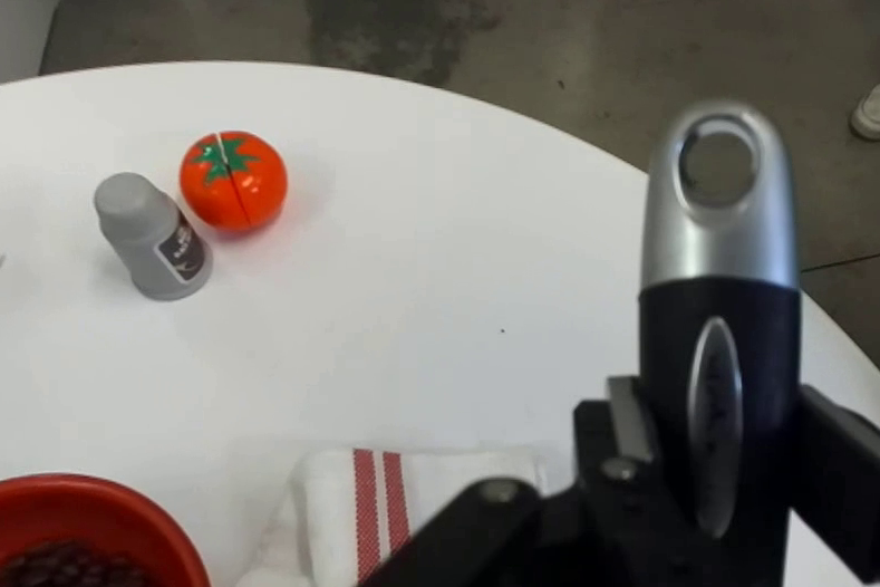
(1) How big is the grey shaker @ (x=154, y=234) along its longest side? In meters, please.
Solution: Roughly 0.08 meters
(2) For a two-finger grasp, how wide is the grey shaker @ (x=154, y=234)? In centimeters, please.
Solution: Roughly 4 centimeters
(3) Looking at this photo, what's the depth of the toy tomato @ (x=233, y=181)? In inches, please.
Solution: Roughly 18 inches
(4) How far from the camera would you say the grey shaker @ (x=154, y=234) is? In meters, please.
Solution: Roughly 0.43 meters
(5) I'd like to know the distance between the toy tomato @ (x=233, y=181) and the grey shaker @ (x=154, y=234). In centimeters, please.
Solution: Roughly 6 centimeters
